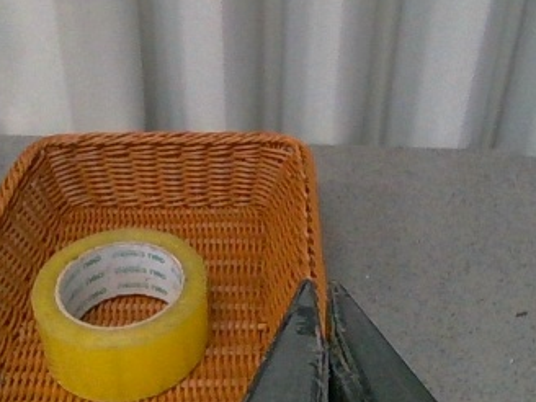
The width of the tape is 102 millimetres.
